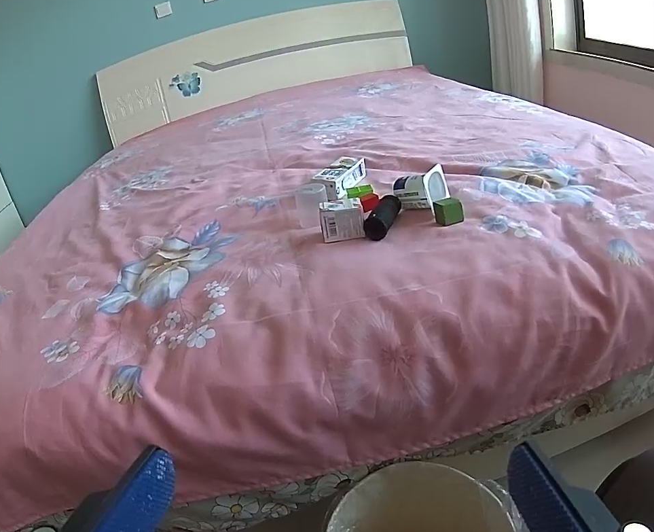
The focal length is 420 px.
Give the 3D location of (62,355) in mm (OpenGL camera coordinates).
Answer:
(-345, -101, -453)

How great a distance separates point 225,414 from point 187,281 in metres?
0.216

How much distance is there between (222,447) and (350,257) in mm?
265

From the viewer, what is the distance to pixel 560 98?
1.862 m

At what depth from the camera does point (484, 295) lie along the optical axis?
0.420m

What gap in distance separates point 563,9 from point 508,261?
84.97 inches

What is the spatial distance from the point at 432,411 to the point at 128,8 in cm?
259.2

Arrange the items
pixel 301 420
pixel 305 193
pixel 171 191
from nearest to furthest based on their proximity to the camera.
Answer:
pixel 301 420
pixel 305 193
pixel 171 191

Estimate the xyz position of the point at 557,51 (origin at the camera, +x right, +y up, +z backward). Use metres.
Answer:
(1.181, 1.197, -1.751)

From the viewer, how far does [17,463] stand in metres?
0.348

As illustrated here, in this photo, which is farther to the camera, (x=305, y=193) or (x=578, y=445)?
(x=578, y=445)

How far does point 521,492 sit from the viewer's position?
91 mm

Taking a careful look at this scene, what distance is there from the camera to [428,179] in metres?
0.558

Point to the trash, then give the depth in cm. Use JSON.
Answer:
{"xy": [382, 219], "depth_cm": 53.3}

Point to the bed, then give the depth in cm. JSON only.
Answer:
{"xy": [339, 304], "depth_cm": 43.3}

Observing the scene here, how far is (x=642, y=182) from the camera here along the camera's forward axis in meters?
0.594

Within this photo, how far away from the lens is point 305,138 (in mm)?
1116

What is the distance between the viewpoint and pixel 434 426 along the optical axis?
0.419 meters

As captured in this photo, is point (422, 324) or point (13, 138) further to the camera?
point (13, 138)
